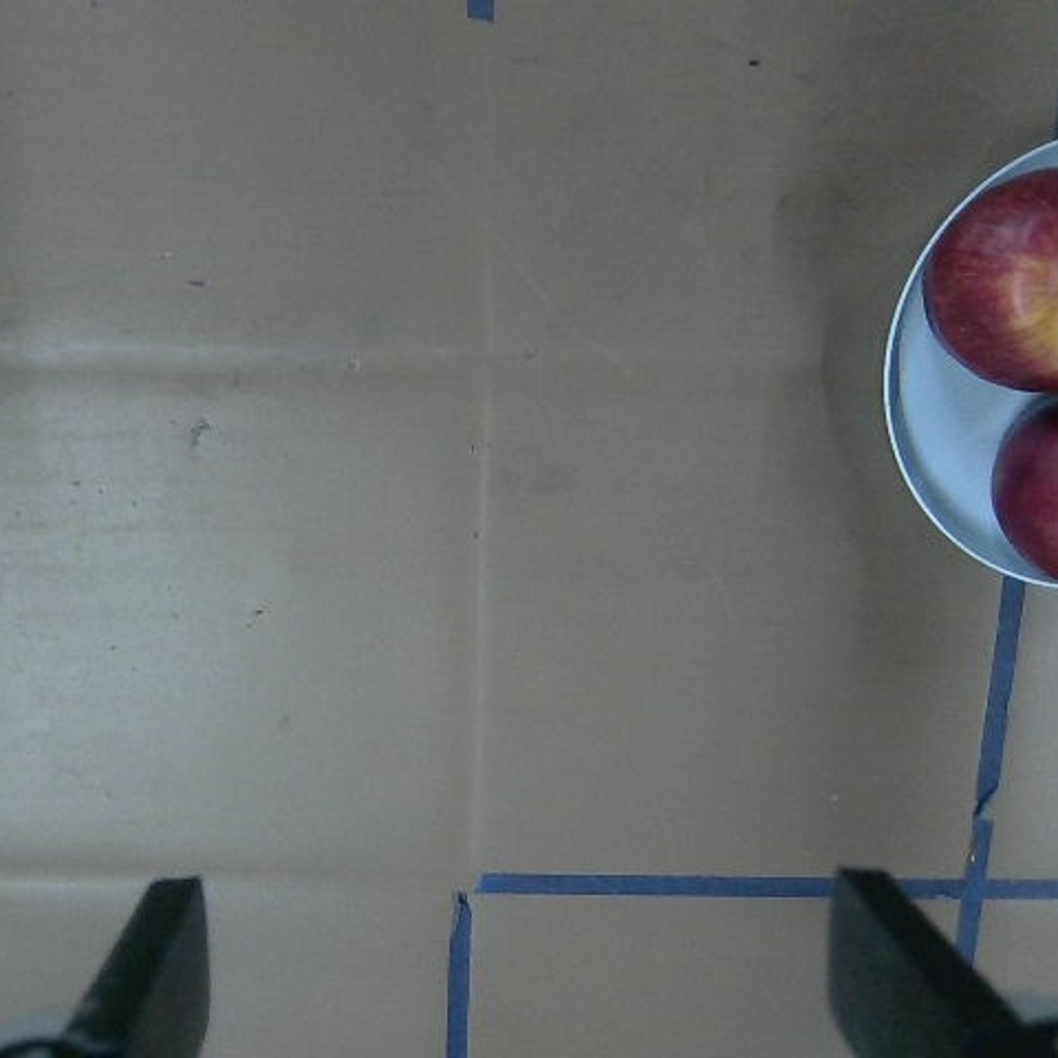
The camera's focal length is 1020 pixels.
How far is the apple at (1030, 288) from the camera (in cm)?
35.9
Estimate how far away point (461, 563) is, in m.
0.440
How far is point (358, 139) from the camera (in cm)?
40.6
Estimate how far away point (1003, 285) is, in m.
0.353
